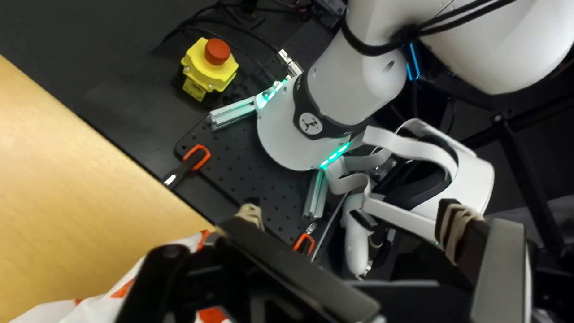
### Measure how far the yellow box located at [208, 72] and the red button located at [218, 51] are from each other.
3.4 cm

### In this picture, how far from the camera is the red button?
50.0 cm

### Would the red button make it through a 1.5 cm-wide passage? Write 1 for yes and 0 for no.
0

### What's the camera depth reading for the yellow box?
50.6 cm

